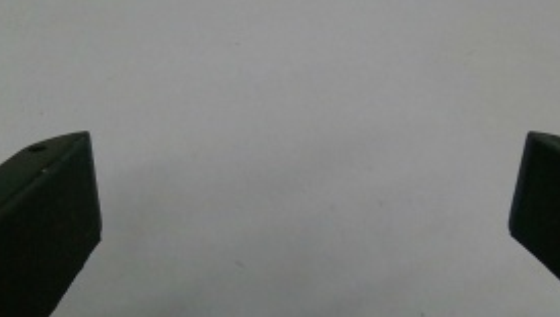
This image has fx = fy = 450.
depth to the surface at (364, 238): 153 millimetres
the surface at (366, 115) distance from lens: 176 millimetres
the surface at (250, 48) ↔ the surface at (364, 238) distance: 90 millimetres
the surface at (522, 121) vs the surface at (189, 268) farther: The surface at (522, 121)
